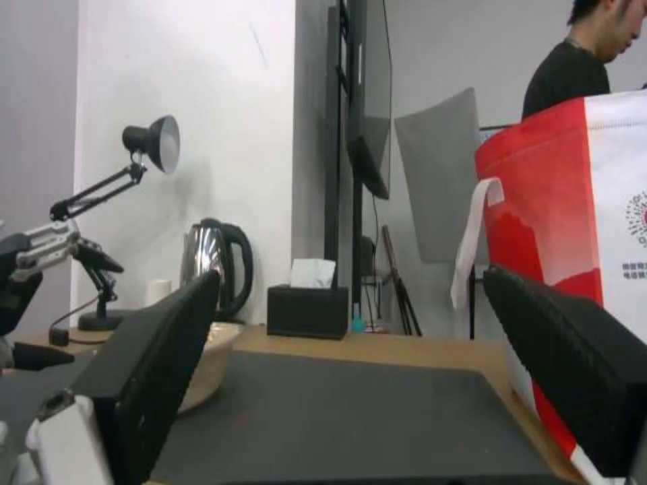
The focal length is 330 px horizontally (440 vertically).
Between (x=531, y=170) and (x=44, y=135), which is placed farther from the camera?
(x=44, y=135)

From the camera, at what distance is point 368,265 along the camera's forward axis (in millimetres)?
2026

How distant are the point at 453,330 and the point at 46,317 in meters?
2.829

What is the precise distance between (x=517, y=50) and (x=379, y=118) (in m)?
2.453

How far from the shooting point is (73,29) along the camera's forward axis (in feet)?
3.724

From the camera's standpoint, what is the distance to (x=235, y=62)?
101.0 centimetres

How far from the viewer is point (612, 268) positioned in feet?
0.913

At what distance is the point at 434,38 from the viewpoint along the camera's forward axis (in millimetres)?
3074

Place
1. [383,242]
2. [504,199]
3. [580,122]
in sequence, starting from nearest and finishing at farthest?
[580,122] < [504,199] < [383,242]

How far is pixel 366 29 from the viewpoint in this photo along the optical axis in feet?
2.862

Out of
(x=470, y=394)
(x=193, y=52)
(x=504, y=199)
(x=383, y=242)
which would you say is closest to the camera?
(x=504, y=199)

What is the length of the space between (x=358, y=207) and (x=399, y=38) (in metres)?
2.320

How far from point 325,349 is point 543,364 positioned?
0.640 m

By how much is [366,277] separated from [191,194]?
1209 millimetres

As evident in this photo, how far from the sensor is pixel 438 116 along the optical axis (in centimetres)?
162.5

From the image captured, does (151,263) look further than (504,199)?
Yes

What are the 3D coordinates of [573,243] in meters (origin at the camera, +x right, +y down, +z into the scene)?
(0.227, -0.002, 0.300)

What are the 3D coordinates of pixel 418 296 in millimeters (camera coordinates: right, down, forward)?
(863, 355, 3065)

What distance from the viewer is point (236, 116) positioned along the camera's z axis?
100.9 centimetres

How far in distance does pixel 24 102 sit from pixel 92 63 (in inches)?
9.10

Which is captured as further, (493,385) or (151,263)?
(151,263)

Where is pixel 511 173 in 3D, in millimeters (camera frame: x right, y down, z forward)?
(199, -59, 352)

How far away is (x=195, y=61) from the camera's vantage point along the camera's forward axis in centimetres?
104.6
